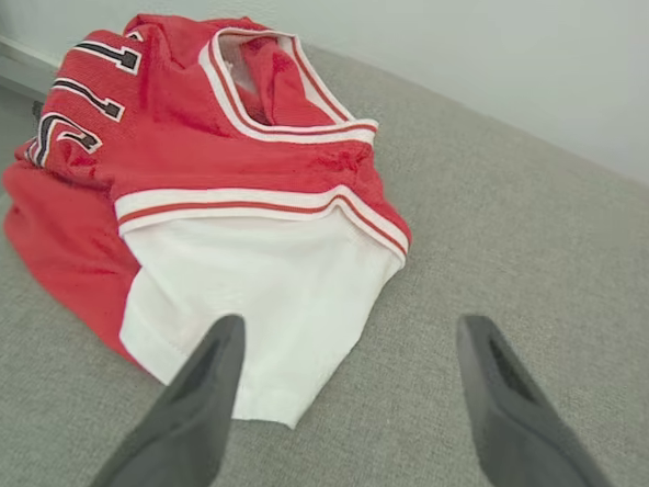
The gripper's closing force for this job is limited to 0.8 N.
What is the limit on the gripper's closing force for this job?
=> The closing force is limited to 0.8 N.
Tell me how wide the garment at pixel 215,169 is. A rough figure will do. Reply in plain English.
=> Somewhere near 21 cm.
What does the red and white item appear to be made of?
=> It appears to be made of soft fabric.
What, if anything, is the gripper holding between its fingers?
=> Nothing; the gripper is empty.
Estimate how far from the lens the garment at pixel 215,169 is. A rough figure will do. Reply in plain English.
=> Roughly 27 cm.
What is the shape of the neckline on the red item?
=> The neckline appears to be V-shaped.
